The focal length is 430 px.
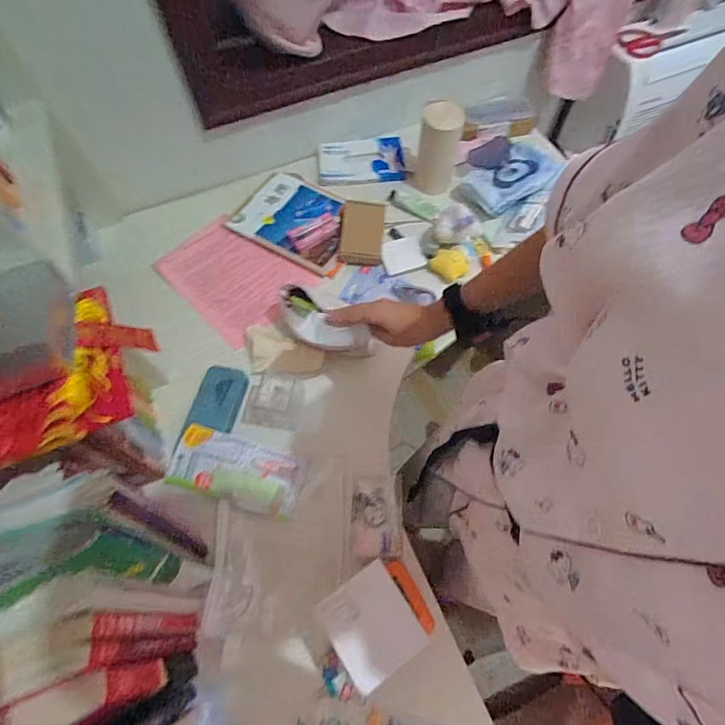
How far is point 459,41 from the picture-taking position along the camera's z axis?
86.9 centimetres

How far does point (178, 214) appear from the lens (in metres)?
0.945

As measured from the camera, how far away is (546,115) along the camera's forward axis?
1015 millimetres

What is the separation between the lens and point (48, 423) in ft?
1.319

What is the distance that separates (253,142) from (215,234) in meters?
0.215

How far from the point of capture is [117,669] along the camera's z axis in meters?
0.418

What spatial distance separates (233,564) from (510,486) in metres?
0.448

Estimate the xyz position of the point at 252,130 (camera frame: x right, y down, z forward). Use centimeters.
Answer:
(-22.4, -47.2, 86.7)

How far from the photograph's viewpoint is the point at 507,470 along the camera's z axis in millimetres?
353

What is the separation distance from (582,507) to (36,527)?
441 mm

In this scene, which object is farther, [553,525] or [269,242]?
[269,242]

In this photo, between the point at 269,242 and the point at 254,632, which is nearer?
the point at 254,632

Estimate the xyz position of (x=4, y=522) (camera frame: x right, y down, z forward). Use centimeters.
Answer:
(-32.8, 14.6, 39.8)

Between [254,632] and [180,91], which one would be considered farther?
[180,91]

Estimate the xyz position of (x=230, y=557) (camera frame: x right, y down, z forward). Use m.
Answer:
(-0.189, 0.280, 0.616)

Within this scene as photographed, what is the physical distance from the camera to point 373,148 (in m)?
0.960

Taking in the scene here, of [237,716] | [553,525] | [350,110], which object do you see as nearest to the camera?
[553,525]

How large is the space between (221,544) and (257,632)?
126 mm

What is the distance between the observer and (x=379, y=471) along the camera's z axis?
0.666m

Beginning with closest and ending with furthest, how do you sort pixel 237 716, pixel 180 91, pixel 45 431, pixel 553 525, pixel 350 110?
pixel 553 525 < pixel 45 431 < pixel 237 716 < pixel 180 91 < pixel 350 110

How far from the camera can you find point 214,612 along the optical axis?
1.924ft

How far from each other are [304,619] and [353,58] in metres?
0.976

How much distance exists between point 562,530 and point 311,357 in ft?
1.766
